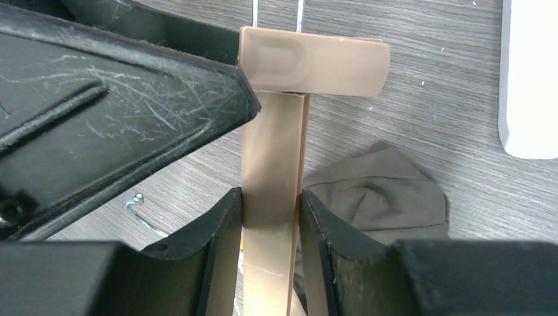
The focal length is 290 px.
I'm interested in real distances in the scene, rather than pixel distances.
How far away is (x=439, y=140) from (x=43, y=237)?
0.24m

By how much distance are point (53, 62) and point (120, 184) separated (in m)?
0.03

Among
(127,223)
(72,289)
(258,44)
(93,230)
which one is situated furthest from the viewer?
(93,230)

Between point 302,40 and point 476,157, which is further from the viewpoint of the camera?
point 476,157

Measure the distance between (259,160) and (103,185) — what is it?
62 mm

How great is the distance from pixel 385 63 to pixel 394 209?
0.12m

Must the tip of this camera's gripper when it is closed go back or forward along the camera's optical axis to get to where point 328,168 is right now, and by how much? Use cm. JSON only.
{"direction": "forward", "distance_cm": 10.4}

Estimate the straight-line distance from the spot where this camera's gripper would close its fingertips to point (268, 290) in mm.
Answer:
50

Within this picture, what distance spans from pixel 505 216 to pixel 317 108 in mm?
163

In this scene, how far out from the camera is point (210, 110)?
0.07 m

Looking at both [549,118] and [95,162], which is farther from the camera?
[549,118]

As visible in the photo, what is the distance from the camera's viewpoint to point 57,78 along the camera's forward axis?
66 mm

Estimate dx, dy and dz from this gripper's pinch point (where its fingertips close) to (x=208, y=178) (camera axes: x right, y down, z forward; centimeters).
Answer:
(-7.0, 0.0, 16.1)

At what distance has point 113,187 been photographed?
74mm

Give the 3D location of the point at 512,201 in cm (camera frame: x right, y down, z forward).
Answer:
(16.8, 2.8, 19.9)

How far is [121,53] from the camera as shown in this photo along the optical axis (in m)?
0.06

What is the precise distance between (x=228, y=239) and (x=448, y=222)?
18.5 cm

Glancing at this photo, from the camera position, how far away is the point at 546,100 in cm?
17.4

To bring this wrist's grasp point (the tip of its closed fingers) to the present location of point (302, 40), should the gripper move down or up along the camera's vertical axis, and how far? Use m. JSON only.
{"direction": "up", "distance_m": 0.063}

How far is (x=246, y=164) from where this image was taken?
0.411 feet

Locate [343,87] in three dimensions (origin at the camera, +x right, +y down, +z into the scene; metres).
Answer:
(0.026, -0.029, 0.111)

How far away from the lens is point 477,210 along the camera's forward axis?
0.21 m

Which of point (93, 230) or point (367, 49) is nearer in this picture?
point (367, 49)

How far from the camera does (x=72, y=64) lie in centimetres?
6.5

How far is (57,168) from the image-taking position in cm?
7.5

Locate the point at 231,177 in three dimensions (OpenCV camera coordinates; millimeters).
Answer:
(-45, 17, 297)

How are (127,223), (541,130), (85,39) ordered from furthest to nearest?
(127,223) > (541,130) > (85,39)
